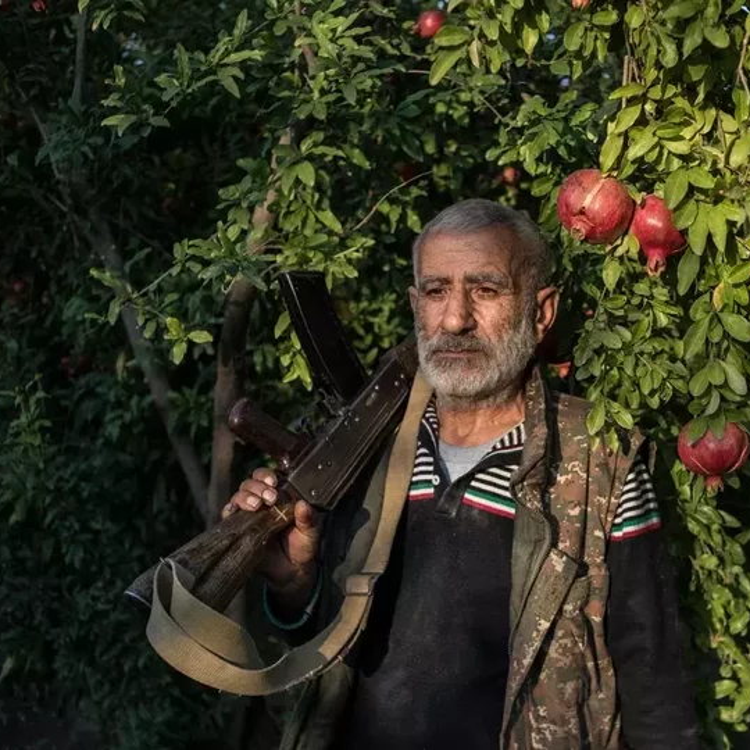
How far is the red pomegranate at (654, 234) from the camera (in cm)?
223.6
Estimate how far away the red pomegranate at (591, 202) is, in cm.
224.2
